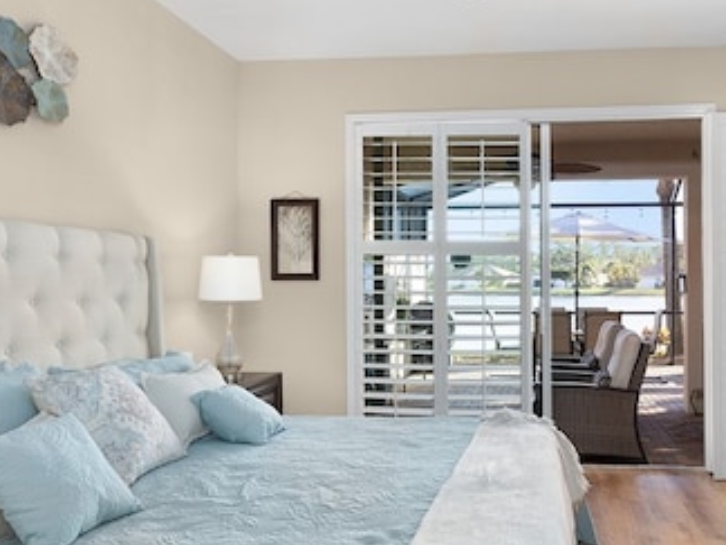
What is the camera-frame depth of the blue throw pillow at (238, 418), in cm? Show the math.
Edge pixels: (197, 393), (270, 440)
Actual size across the view: about 33.2 cm
Size in the image = sqrt((270 - 197)^2 + (440 - 393)^2) = 87 px
Focal length: about 750 px
Distance from the camera = focal length * actual size / size in the image = 750 * 33.2 / 87 = 286.2 cm
